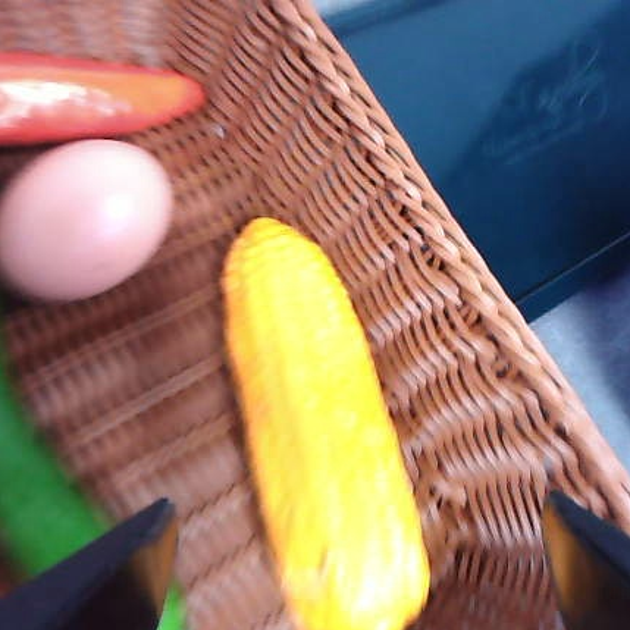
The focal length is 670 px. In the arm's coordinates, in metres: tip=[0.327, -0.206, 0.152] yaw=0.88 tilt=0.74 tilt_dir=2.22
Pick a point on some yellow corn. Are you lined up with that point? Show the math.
Yellow corn: at (322, 485)
Spot straight below the gripper: (314, 544)
Error right in the image ≈ 0.002 m
Error up in the image ≈ 0.016 m
Image right, in the arm's axes = (cos(yaw), sin(yaw)) = (cos(0.88), sin(0.88)) = (0.637, 0.771)
Image up, in the arm's axes = (-sin(yaw), cos(yaw)) = (-0.771, 0.637)
Move = error right * image right + error up * image up = 0.002 * (0.637, 0.771) + 0.016 * (-0.771, 0.637) = (-0.011, 0.012) m
Target = tip + move = (0.327, -0.206) + (-0.011, 0.012) = (0.316, -0.194) m
Length of the move = sqrt((-0.011)^2 + 0.012^2) = 0.016 m
Lined up (within 0.02 m)? 0.016 < 0.02, so yes
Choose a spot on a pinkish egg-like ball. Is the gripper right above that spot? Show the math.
Pinkish egg-like ball: at (81, 218)
Spot straight below the gripper: (314, 544)
Error right in the image ≈ -0.075 m
Error up in the image ≈ 0.097 m
Image right, in the arm's axes = (cos(yaw), sin(yaw)) = (cos(0.88), sin(0.88)) = (0.637, 0.771)
Image up, in the arm's axes = (-sin(yaw), cos(yaw)) = (-0.771, 0.637)
Move = error right * image right + error up * image up = -0.075 * (0.637, 0.771) + 0.097 * (-0.771, 0.637) = (-0.123, 0.004) m
Target = tip + move = (0.327, -0.206) + (-0.123, 0.004) = (0.204, -0.202) m
Length of the move = sqrt((-0.123)^2 + 0.004^2) = 0.123 m
Lined up (within 0.02 m)? 0.123 >= 0.02, so no
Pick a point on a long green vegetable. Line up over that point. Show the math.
Long green vegetable: at (5, 457)
Spot straight below the gripper: (314, 544)
Error right in the image ≈ -0.088 m
Error up in the image ≈ 0.023 m
Image right, in the arm's axes = (cos(yaw), sin(yaw)) = (cos(0.88), sin(0.88)) = (0.637, 0.771)
Image up, in the arm's axes = (-sin(yaw), cos(yaw)) = (-0.771, 0.637)
Move = error right * image right + error up * image up = -0.088 * (0.637, 0.771) + 0.023 * (-0.771, 0.637) = (-0.074, -0.053) m
Target = tip + move = (0.327, -0.206) + (-0.074, -0.053) = (0.253, -0.259) m
Length of the move = sqrt((-0.074)^2 + (-0.053)^2) = 0.091 m
Lined up to begin with (within 0.02 m)? 0.091 >= 0.02, so no
